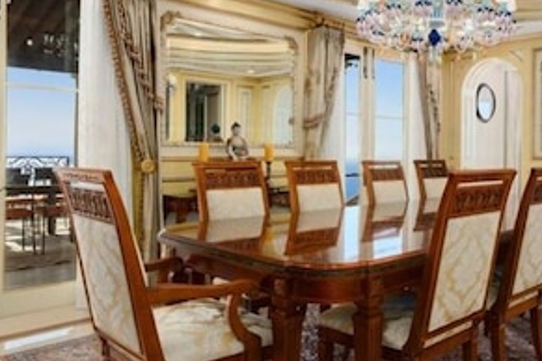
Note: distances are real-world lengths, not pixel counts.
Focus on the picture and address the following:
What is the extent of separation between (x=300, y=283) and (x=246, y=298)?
1.18 meters

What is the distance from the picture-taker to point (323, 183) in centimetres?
369

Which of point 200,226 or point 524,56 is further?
point 524,56

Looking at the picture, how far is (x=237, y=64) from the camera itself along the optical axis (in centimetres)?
505

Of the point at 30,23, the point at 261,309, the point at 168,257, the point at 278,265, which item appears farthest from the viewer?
the point at 30,23

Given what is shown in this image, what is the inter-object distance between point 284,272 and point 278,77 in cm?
369

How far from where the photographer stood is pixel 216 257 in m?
2.22

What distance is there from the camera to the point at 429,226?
8.90 ft

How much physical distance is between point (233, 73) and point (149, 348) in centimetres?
362

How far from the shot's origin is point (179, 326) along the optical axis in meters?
2.05

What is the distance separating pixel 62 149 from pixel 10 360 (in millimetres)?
1538

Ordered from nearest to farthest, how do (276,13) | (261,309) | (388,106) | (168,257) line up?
(168,257)
(261,309)
(276,13)
(388,106)

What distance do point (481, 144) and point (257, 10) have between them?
449cm

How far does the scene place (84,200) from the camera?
75.5 inches

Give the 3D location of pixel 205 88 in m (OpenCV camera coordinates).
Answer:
(-0.55, -0.84, 4.84)

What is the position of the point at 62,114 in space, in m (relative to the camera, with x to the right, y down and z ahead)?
(-1.48, -0.50, 4.15)

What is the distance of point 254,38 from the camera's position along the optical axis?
5104mm

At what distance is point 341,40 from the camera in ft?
18.0

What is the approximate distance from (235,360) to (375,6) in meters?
2.31

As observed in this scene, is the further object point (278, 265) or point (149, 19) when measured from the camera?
point (149, 19)

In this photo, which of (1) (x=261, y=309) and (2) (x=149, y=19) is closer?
(1) (x=261, y=309)

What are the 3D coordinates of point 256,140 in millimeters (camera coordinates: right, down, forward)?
(-109, -402, 5179)

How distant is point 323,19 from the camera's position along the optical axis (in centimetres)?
537
